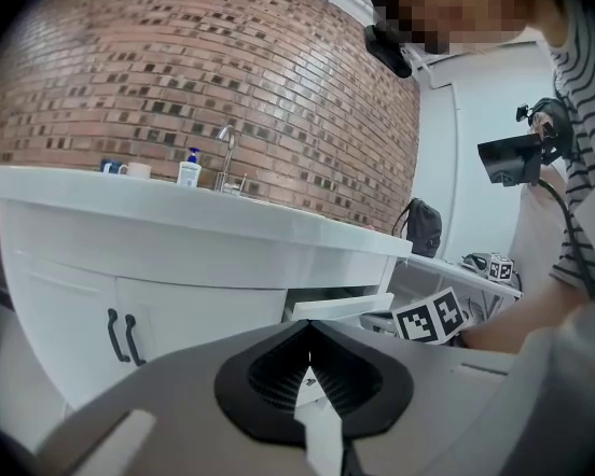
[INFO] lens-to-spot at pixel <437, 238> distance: 29 in.
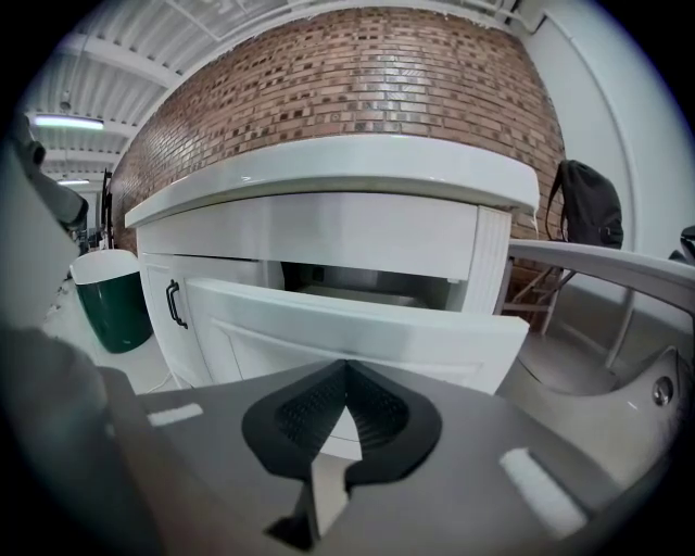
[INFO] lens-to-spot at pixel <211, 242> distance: 9 in.
